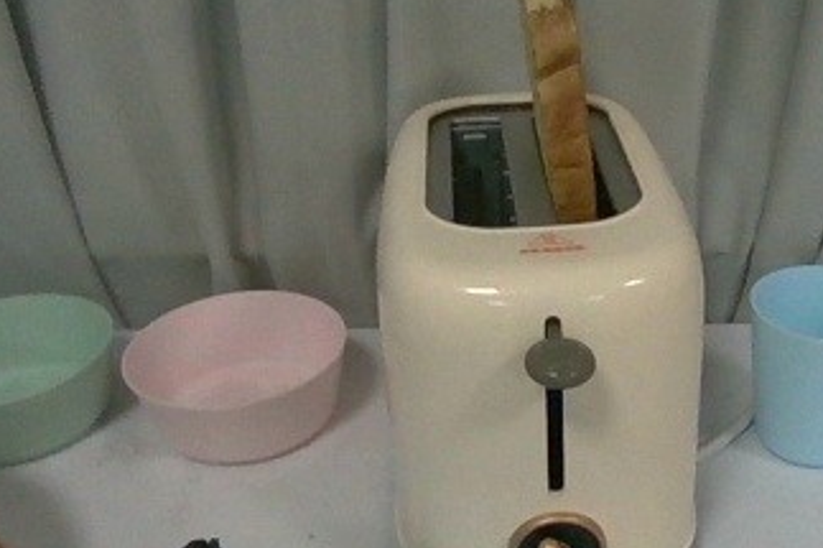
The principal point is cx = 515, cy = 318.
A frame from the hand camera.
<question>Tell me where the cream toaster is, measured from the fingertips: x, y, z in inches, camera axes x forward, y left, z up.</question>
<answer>10.6, 0.0, 0.6</answer>
